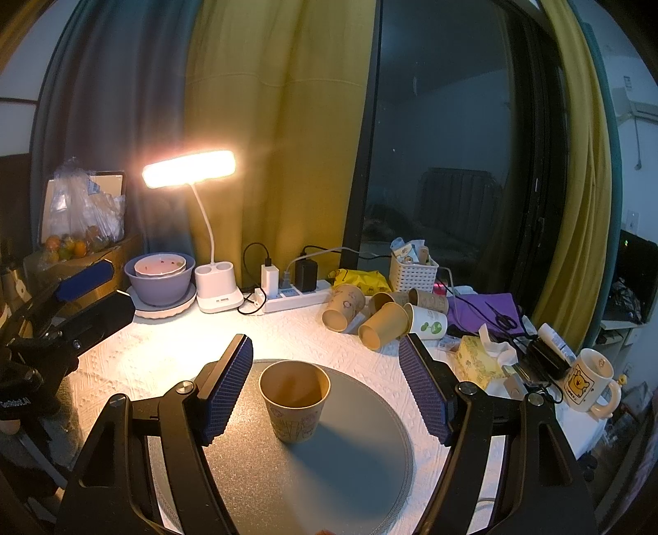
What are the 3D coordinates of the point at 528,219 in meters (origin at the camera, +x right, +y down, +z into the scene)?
(0.851, -0.208, 0.794)

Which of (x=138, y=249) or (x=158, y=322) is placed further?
(x=138, y=249)

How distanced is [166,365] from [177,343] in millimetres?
61

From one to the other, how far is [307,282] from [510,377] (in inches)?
17.62

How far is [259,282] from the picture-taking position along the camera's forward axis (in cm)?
58.8

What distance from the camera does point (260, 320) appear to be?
0.493 metres

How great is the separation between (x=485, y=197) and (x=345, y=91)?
0.798 metres

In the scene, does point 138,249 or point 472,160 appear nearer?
point 138,249

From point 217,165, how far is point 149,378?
344 millimetres

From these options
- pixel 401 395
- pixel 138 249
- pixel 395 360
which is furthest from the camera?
pixel 138 249

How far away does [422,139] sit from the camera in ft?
2.333

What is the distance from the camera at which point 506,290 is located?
3.084ft

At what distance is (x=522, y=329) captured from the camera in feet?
1.416

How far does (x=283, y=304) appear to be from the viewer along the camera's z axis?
1.754ft

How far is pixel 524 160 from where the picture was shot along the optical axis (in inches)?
30.59

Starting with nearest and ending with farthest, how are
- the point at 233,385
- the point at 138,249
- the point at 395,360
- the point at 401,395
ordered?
the point at 233,385 → the point at 401,395 → the point at 395,360 → the point at 138,249

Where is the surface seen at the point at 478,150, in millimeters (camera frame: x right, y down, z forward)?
(617, -481, 803)

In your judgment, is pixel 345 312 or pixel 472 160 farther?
pixel 472 160

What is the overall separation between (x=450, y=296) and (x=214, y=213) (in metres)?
0.574

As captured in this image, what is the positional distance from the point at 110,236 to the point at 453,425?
629mm

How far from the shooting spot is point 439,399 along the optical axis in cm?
7.2

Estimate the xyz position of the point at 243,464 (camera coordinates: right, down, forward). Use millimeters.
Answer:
(-88, 209, 202)

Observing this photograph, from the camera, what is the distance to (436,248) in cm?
88.3
